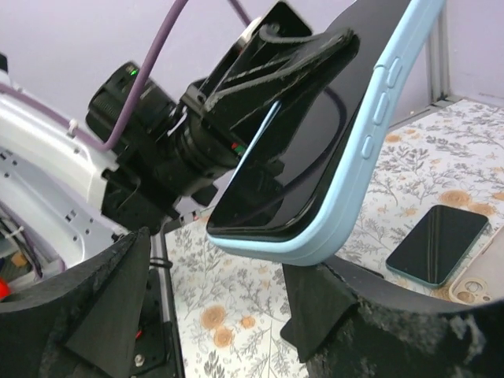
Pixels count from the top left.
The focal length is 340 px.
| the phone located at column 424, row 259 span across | 3 inches |
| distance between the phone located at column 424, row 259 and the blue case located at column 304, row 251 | 17 inches |
